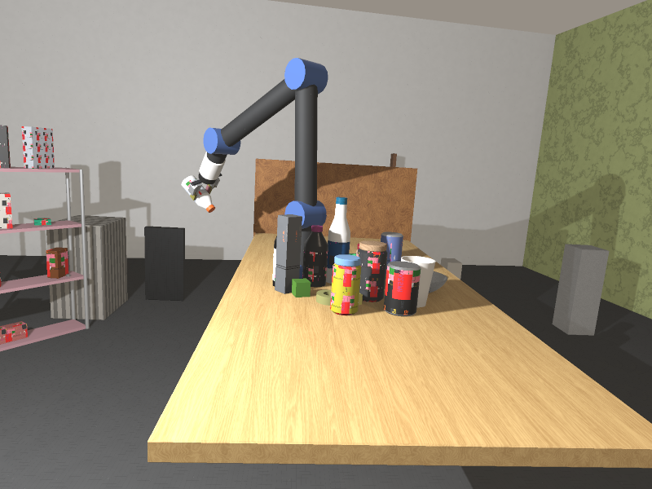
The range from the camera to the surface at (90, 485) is 1.479 m.
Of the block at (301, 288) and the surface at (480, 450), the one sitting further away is the block at (301, 288).
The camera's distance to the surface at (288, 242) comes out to 1.091 m.
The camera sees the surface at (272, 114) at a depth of 1.303 m.
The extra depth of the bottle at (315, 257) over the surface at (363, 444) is 0.629 m.
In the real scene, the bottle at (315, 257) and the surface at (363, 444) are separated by 0.665 m, point to point.
